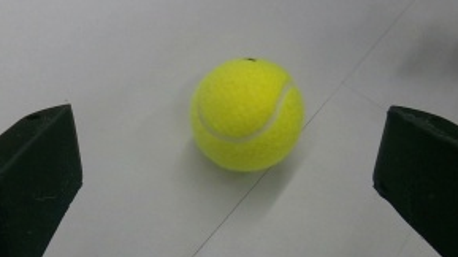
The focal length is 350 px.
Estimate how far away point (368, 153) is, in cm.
24.2
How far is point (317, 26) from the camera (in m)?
0.309
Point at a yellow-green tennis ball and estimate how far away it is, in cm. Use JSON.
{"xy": [246, 111], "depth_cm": 17.3}
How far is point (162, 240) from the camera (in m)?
0.195
